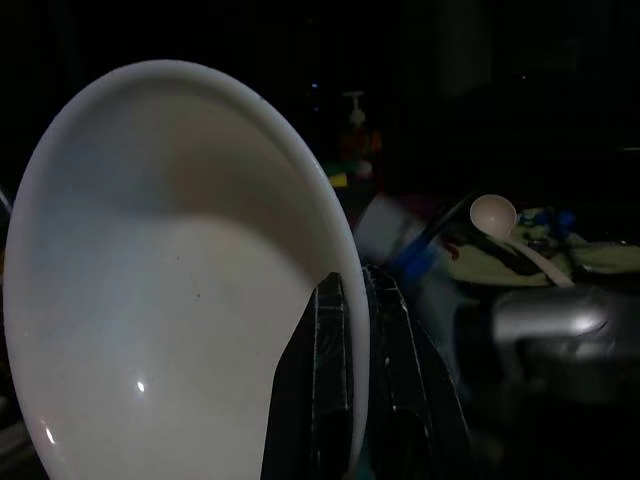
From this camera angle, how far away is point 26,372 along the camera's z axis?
0.472 feet

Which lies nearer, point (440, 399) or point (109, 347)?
point (440, 399)

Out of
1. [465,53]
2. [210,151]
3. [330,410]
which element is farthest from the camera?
[465,53]

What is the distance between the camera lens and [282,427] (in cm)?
6.8

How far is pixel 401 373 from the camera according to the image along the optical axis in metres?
0.072

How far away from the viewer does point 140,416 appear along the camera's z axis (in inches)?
5.85

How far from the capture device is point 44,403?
0.475ft

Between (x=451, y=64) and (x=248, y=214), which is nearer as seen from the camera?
(x=248, y=214)

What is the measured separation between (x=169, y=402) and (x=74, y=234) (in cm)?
6.9

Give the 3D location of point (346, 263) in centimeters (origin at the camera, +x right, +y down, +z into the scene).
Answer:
(0.5, 0.6, 8.6)

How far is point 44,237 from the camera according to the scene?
140 millimetres

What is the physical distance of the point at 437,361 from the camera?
74mm

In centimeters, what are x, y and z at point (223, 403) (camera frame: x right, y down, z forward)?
(-3.5, 5.8, 14.1)

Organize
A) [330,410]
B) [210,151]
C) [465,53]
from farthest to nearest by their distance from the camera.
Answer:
[465,53] → [210,151] → [330,410]

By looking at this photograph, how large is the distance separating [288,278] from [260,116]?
0.179ft

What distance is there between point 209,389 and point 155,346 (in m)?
0.027

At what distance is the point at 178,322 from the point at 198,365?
0.056ft

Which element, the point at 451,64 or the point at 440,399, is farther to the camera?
the point at 451,64

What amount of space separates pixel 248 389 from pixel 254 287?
3.5 cm

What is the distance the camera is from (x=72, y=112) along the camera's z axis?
116 millimetres

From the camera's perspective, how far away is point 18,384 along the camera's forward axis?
14.3 cm

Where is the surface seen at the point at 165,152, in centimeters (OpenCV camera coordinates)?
(-5.0, -2.7, 12.9)

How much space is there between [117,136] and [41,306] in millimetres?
70
